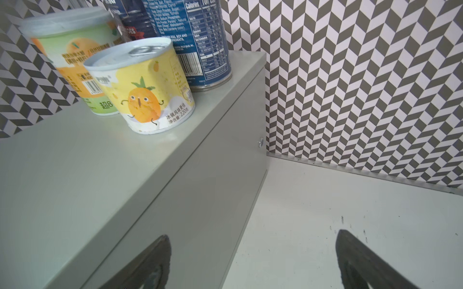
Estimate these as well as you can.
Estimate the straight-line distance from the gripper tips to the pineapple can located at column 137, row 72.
147 mm.

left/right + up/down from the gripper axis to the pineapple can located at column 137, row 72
Left by 88 mm, up by 84 mm.

